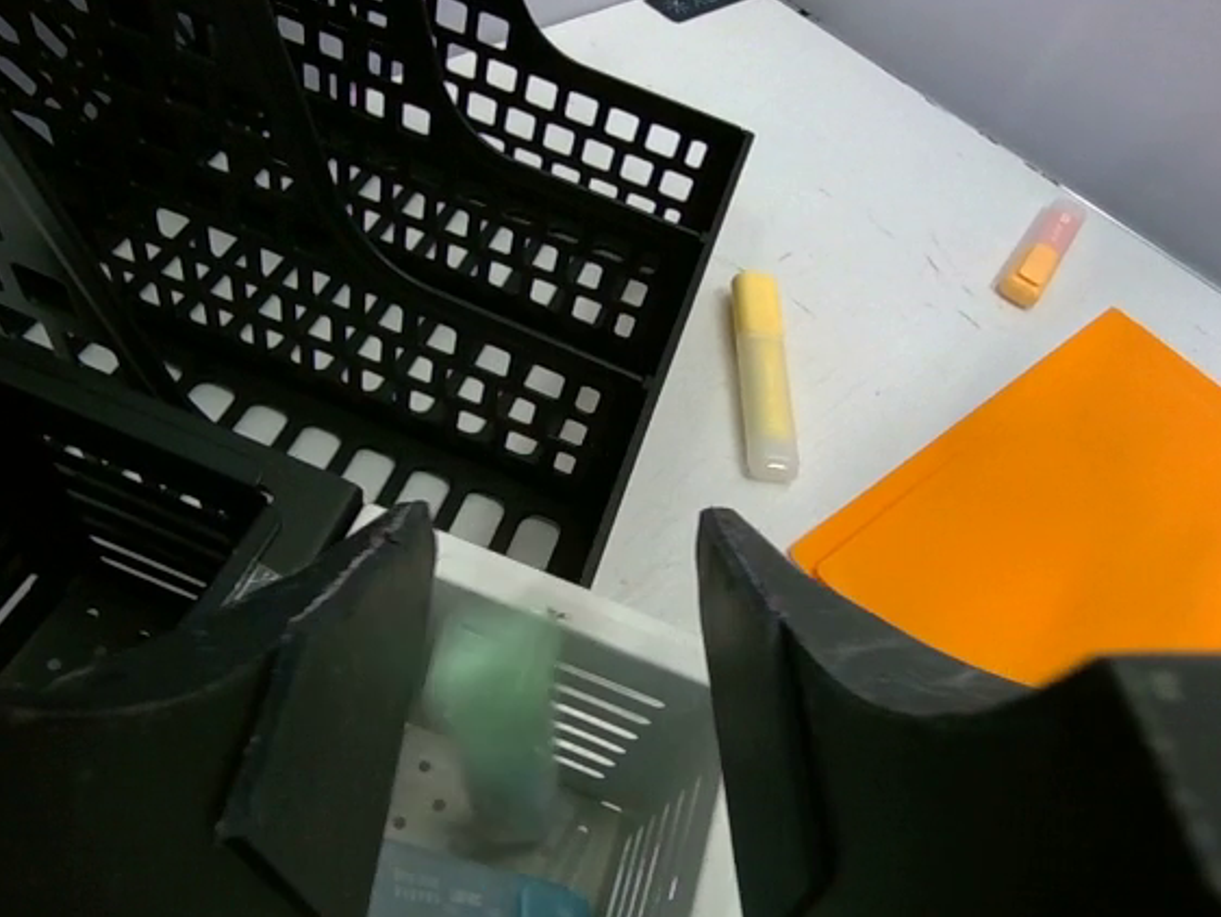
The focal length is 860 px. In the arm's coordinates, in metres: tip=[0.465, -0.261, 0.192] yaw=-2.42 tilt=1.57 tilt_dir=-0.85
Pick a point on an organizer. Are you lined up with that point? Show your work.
Organizer: at (642, 648)
Spot straight below the gripper: (519, 649)
Error right in the image ≈ 0.026 m
Error up in the image ≈ -0.001 m
Image right, in the arm's axes = (cos(yaw), sin(yaw)) = (cos(-2.42), sin(-2.42)) = (-0.751, -0.661)
Image up, in the arm's axes = (-sin(yaw), cos(yaw)) = (0.661, -0.751)
Move = error right × image right + error up × image up = 0.026 × (-0.751, -0.661) + (-0.001) × (0.661, -0.751) = (-0.020, -0.016) m
New position = tip + move = (0.465, -0.261) + (-0.020, -0.016) = (0.445, -0.277) m
Length of the move = √((-0.020)² + (-0.016)²) = 0.026 m
Lined up (within 0.02 m)? 0.026 ≥ 0.02, so no
